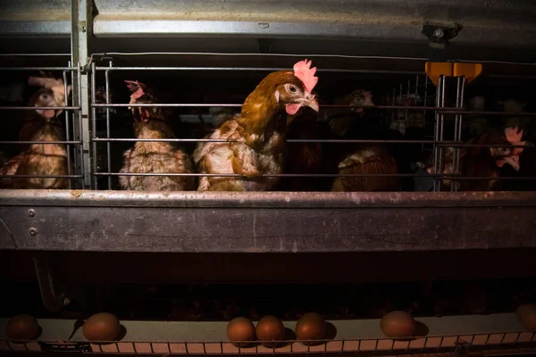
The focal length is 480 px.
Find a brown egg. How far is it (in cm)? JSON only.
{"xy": [101, 327], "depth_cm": 70.1}
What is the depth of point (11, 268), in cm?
70.6
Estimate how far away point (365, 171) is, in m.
0.872
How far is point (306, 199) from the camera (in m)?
0.603
